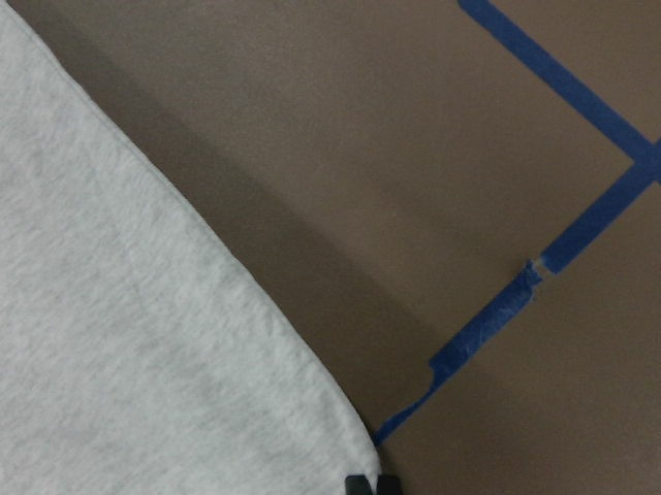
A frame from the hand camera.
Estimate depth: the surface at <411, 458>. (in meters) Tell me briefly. Roughly 0.184 meters.
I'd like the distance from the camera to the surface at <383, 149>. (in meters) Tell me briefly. Looks like 0.200 meters.
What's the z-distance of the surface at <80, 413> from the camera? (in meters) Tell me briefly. 0.199 meters or so.
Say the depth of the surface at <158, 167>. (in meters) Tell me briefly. Roughly 0.209 meters from the viewpoint.
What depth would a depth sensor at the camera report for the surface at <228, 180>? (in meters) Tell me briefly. The depth is 0.205 meters.
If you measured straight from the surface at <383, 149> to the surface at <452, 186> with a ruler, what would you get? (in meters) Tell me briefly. Around 0.032 meters.
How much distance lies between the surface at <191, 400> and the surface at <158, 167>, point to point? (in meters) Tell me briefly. Roughly 0.100 meters.
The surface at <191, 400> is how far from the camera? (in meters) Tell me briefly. About 0.192 meters.
